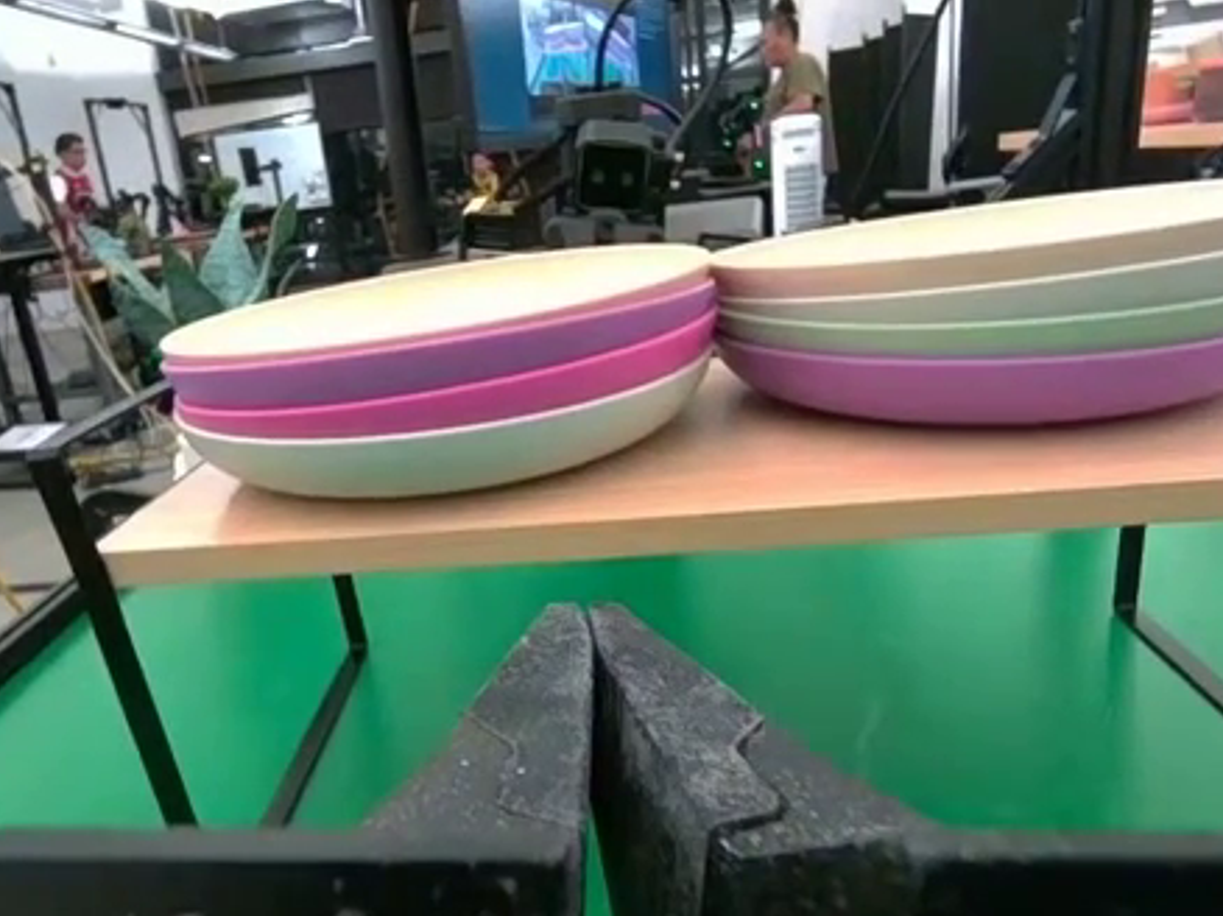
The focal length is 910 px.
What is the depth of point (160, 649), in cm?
54.2
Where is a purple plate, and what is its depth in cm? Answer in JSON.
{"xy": [1070, 386], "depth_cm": 25.4}
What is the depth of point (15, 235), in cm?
363.8
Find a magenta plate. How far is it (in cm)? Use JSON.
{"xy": [537, 392], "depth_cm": 26.5}
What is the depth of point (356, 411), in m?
0.260
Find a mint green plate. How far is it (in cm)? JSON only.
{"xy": [1188, 322], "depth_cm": 24.3}
